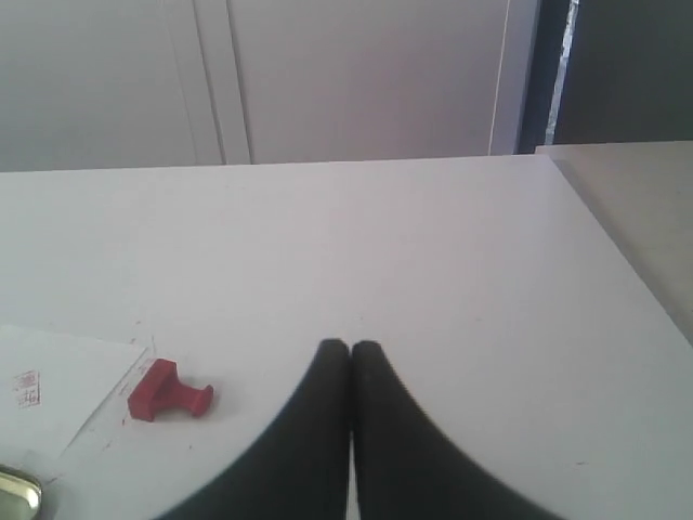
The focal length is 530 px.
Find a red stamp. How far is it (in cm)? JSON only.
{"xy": [168, 393], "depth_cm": 38.4}
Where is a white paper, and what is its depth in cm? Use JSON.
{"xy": [54, 379], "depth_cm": 40.9}
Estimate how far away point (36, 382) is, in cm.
40.6
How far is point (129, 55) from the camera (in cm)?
90.1
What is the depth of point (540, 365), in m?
0.400
